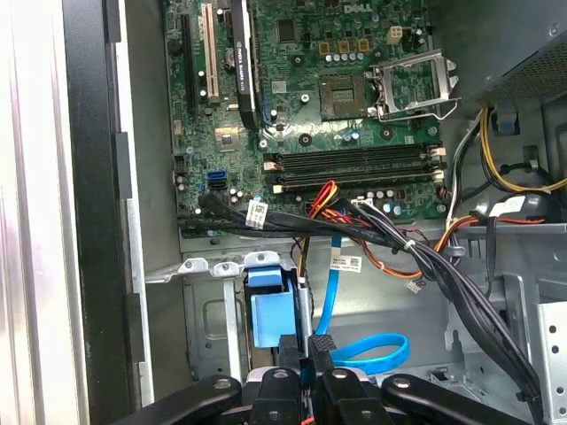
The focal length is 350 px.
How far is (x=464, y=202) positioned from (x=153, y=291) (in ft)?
0.927

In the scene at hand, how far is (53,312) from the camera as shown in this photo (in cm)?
32.7

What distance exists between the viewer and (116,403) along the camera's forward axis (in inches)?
6.11

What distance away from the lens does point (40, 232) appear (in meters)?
0.330

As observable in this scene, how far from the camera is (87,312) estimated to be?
15.6 cm

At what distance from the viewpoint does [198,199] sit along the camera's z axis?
0.283 m

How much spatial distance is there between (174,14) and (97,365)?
306mm

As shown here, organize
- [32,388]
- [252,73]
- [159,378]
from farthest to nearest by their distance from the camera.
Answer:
[32,388] > [252,73] > [159,378]

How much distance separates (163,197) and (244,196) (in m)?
0.073

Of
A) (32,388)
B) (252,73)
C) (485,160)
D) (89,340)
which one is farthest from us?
(32,388)

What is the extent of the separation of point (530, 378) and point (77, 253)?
25.2 centimetres

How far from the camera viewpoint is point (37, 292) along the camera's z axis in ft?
1.075

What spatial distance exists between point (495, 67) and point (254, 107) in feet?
0.577

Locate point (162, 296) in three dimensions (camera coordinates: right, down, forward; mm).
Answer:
(-89, 60, 264)

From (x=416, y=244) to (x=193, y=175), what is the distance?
196 mm

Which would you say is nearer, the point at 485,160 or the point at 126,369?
the point at 126,369

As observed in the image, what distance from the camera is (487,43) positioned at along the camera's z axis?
10.10 inches

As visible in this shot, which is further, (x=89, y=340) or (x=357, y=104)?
(x=357, y=104)

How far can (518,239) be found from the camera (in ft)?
0.756

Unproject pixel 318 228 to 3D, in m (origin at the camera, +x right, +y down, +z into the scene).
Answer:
(0.026, 0.009, 0.250)

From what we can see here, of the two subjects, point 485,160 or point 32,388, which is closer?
point 485,160

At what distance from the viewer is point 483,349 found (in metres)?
0.210

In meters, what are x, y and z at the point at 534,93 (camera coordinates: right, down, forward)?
(0.210, -0.102, 0.288)
